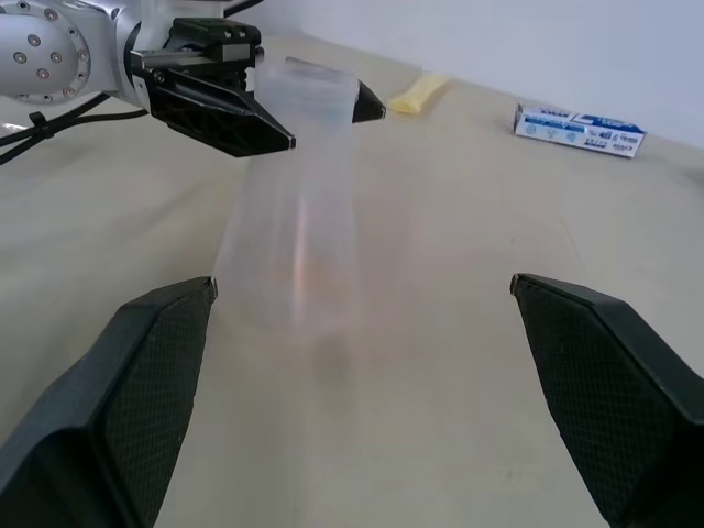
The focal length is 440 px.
deeper object, the surface at column 557, row 119 vs the surface at column 303, row 433 ... surface at column 557, row 119
closer one (the surface at column 627, row 330, the surface at column 186, row 118) ... surface at column 627, row 330
Euclidean the surface at column 627, row 330–the surface at column 166, row 389 (cm) ... 8
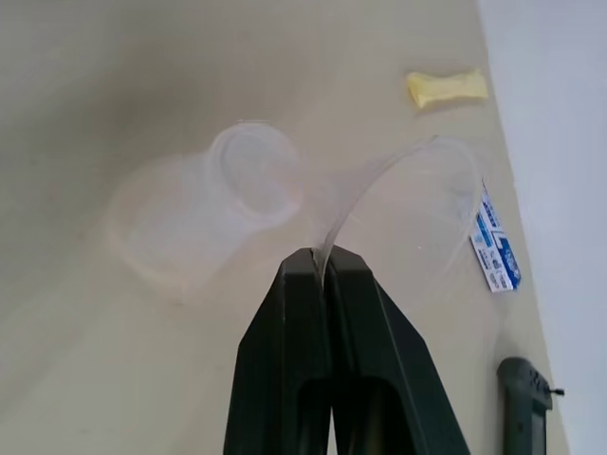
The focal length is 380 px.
deeper object, the surface at column 540, row 414 vs the surface at column 492, row 68 ... surface at column 492, row 68
closer one (the surface at column 519, row 202, the surface at column 432, row 104) ... surface at column 432, row 104
Euclidean the surface at column 432, row 104–the surface at column 492, row 68 (cm) ... 28
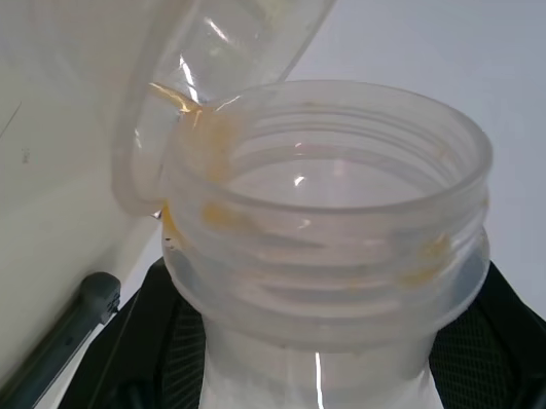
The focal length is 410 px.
deeper object, the surface at column 481, row 323 vs the surface at column 51, row 379 ... surface at column 51, row 379
Euclidean the surface at column 148, row 289–the surface at column 481, row 323 (cm) ... 6
